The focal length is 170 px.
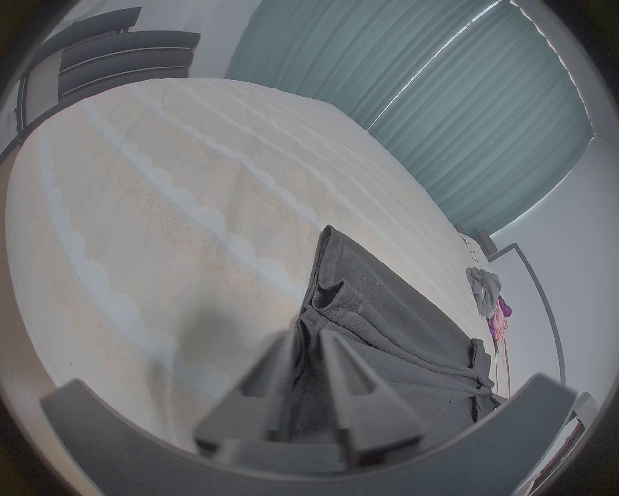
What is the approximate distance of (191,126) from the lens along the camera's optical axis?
14.1 cm

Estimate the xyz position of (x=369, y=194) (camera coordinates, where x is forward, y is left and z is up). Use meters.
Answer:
(0.291, -0.110, 0.098)

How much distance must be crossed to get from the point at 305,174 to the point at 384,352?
212 millimetres

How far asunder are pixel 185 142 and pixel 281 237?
13.8cm

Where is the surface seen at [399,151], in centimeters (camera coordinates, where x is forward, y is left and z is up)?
(125.1, -79.9, 85.4)

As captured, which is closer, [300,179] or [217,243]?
[217,243]

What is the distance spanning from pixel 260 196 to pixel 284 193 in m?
0.030

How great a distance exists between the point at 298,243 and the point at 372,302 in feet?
0.277

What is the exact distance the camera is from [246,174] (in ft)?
0.481

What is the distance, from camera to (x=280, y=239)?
13.3 centimetres

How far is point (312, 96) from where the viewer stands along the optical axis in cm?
121.5

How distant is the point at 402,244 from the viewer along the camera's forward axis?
0.870ft

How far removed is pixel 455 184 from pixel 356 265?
5.950 feet

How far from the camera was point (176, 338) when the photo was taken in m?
0.065

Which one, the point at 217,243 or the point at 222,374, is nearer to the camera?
the point at 222,374

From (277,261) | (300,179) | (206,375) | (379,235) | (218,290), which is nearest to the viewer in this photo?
(206,375)

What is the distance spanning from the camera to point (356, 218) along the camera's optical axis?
0.219 m

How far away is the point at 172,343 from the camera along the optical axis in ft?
0.204

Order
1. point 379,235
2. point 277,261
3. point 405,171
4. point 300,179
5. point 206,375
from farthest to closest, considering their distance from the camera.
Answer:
point 405,171 → point 379,235 → point 300,179 → point 277,261 → point 206,375

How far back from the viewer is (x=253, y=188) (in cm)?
14.4

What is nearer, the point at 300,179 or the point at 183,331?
the point at 183,331

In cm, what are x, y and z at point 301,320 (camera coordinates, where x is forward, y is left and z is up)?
(10.5, 0.5, -4.8)

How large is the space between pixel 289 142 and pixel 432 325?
13.16 inches
